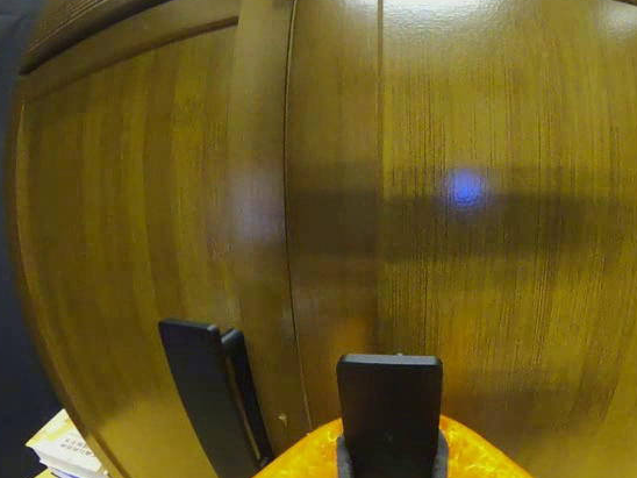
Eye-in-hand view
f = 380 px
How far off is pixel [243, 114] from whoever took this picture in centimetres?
13.5

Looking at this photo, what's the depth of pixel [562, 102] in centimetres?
10.0

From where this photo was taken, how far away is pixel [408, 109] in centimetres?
11.8

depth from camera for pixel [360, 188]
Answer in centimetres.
12.6

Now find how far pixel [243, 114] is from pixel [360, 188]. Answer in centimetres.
5.7

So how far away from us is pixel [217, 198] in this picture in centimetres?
15.1

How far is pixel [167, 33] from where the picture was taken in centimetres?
14.9

